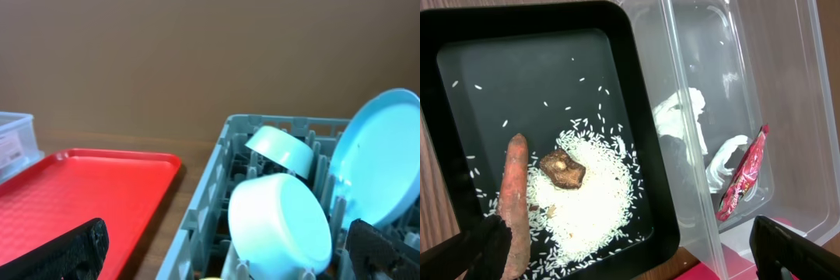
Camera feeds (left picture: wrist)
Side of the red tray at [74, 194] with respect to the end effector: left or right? left
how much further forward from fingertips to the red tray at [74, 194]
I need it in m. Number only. 0.285
